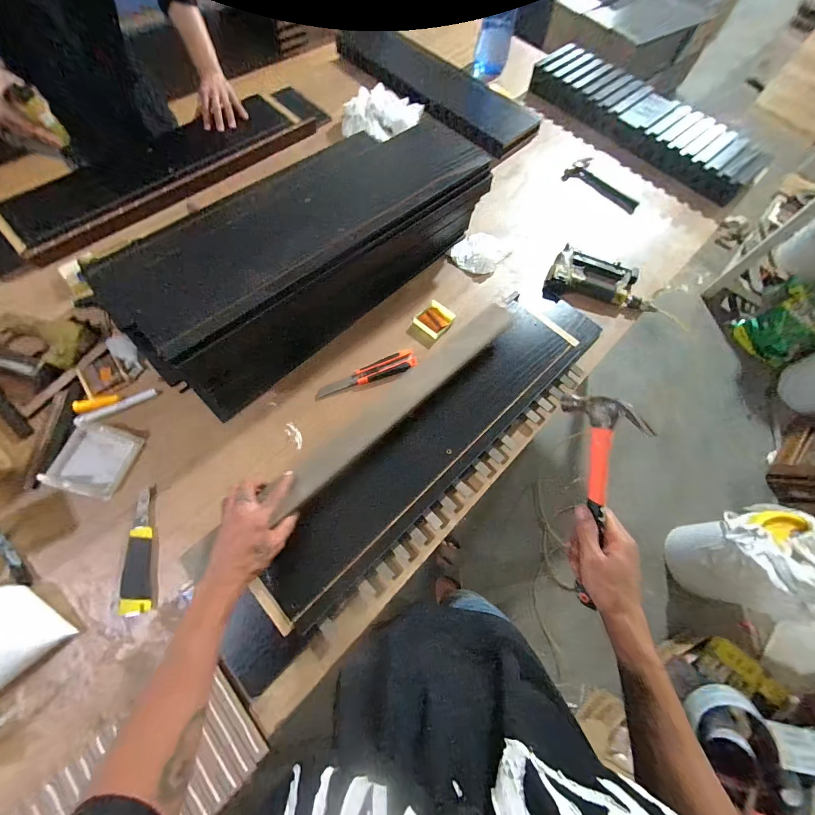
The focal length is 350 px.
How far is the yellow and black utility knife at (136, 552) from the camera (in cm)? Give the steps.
Opposite edges: (141, 493), (141, 614)
Physical size across the line of sight ≈ 18.7 cm
Size in pixels = 614 − 493 = 121 px
Distance from the camera = focal length × physical size / size in pixels = 350 × 18.7 / 121 = 54.1 cm
